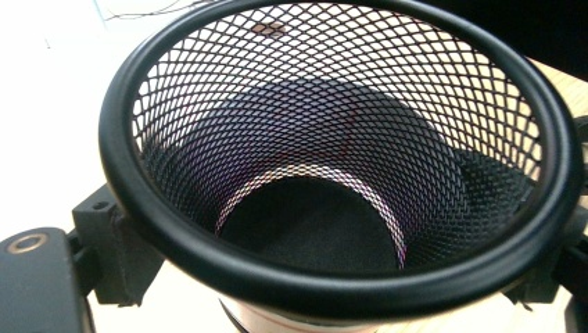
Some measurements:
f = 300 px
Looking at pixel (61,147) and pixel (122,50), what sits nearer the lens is pixel (61,147).
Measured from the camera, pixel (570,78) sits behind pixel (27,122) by 8.7 centimetres.
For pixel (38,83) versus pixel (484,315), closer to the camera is pixel (484,315).
